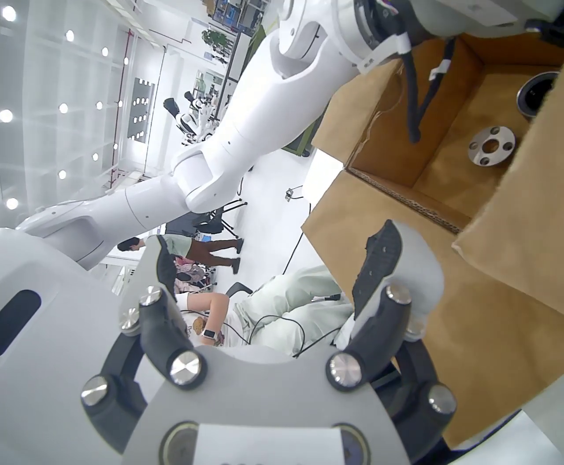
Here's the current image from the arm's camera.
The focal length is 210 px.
10 centimetres — is point x=378, y=42 closer than that to the camera?
Answer:
nope
Can you estimate how far point x=151, y=304 is from point x=118, y=176?
Answer:
roughly 703.9 centimetres
Point x=136, y=344 and point x=385, y=149: how much farther off is the second one?
Answer:
roughly 26.0 centimetres
